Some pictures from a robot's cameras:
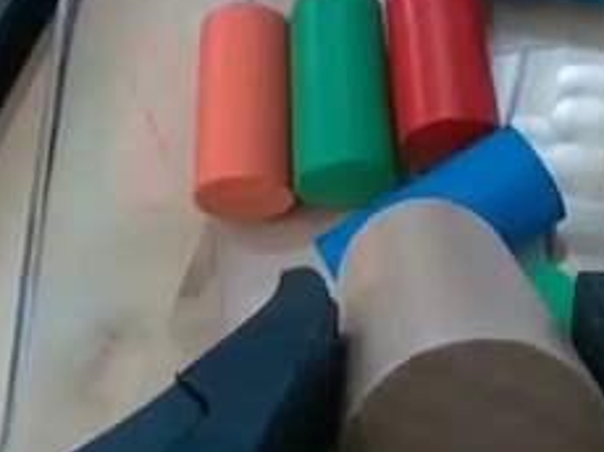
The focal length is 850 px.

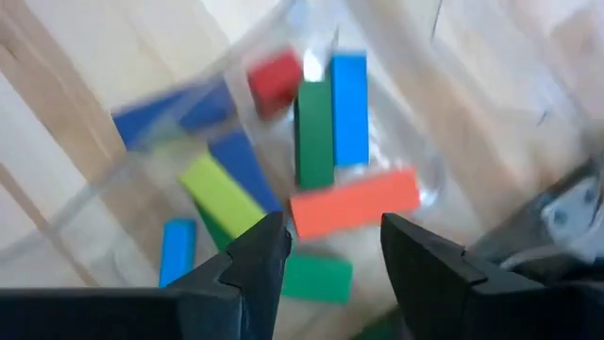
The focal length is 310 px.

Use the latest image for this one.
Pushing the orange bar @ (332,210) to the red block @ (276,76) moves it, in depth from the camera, closer
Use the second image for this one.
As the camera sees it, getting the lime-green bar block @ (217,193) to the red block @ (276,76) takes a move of 0.041 m right, 0.059 m up and 0.043 m back.
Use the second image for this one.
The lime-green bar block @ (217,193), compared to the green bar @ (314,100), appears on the left side in the image.
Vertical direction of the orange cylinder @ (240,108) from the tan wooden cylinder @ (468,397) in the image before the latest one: up
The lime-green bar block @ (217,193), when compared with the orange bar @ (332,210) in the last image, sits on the left.
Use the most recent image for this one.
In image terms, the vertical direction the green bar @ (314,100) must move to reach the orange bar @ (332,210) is down.
